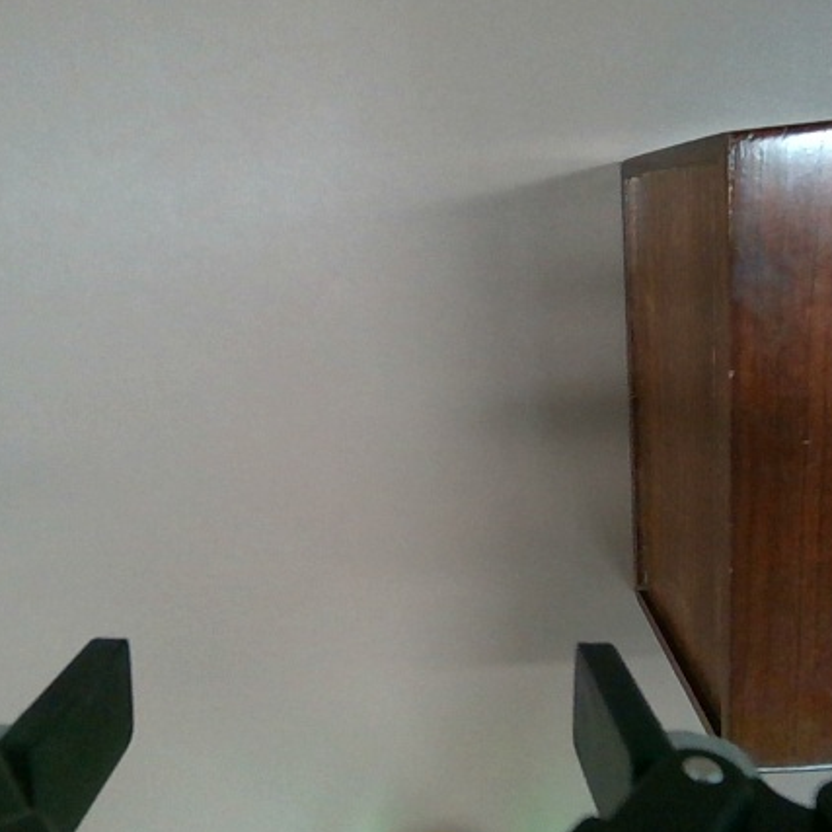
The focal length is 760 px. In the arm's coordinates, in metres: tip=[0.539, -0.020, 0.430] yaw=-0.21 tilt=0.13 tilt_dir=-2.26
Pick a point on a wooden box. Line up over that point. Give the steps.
Wooden box: at (825, 267)
Going straight down, the gripper lands at: (418, 367)
Offset right in the image ≈ 0.200 m
Offset up in the image ≈ 0.080 m
Image right, in the arm's axes = (cos(yaw), sin(yaw)) = (cos(-0.21), sin(-0.21)) = (0.978, -0.208)
Image up, in the arm's axes = (-sin(yaw), cos(yaw)) = (0.208, 0.978)
Move = offset right × image right + offset up × image up = 0.200 × (0.978, -0.208) + 0.080 × (0.208, 0.978) = (0.212, 0.037) m
Target = tip + move = (0.539, -0.020) + (0.212, 0.037) = (0.751, 0.017) m
Distance to move = √(0.212² + 0.037²) = 0.215 m
Lined up already (within 0.02 m)? 0.215 ≥ 0.02, so no
